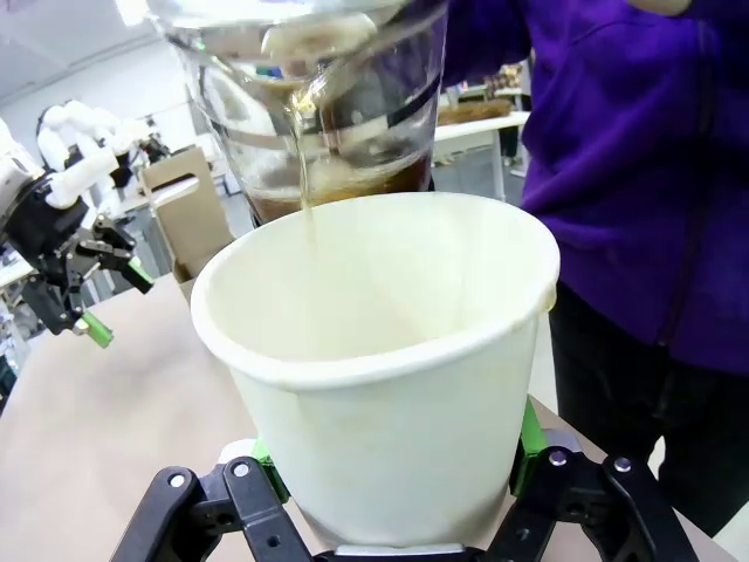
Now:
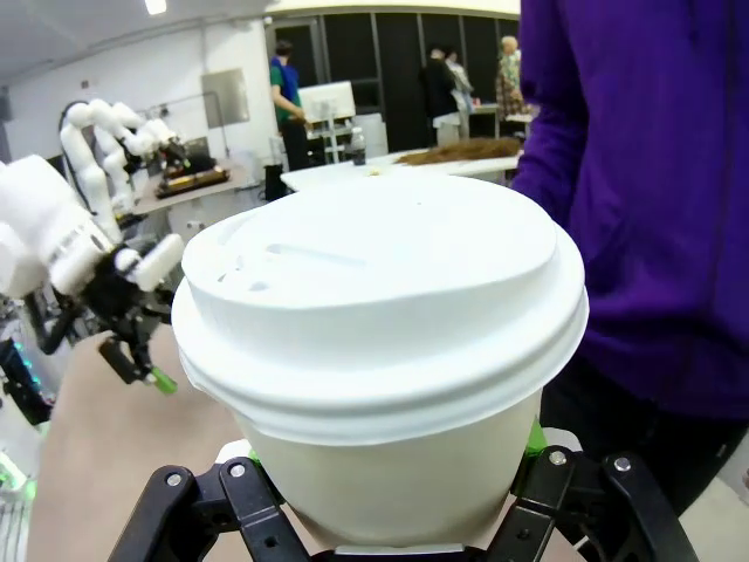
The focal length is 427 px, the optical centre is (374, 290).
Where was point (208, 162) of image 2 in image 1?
hidden
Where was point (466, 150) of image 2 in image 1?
[456, 113]
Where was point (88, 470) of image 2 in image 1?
[31, 453]
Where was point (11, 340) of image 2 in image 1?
[4, 356]
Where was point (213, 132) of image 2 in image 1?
[201, 139]
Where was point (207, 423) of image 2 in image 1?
[163, 388]
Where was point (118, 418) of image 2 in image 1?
[70, 395]
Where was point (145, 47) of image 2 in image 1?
[126, 60]
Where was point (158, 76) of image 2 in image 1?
[141, 88]
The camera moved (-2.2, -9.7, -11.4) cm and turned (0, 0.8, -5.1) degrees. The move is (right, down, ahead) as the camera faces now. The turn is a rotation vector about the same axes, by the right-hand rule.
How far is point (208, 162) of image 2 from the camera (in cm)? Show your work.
Same point in image 1: hidden, so can't triangulate
Depth by eye: about 217.6 cm
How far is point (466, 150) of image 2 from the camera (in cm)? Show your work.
Same point in image 1: (456, 113)
Lens distortion: too large to triangulate
Depth by eye: about 189.5 cm
